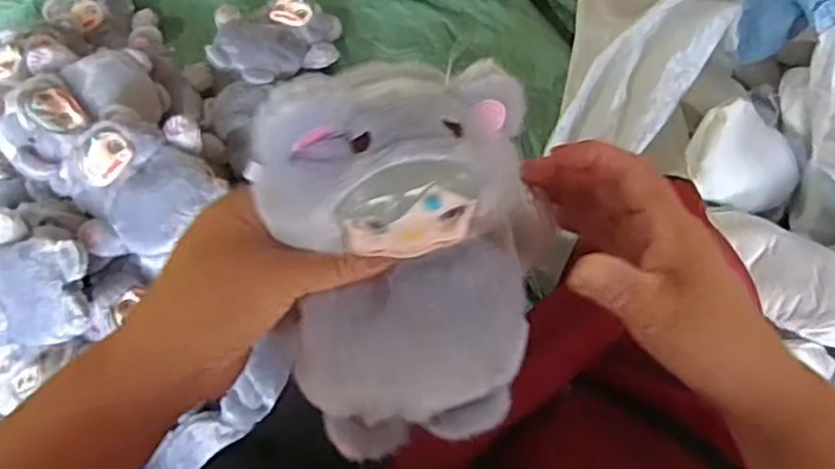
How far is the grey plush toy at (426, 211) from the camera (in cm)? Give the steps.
Edge pixels: (381, 63), (381, 459)
Real size: about 19.4 cm
Size in pixels = 459 - 63 = 396 px
Focal length: about 680 px
Distance from the camera = focal length * real size / size in pixels = 680 * 19.4 / 396 = 33.3 cm
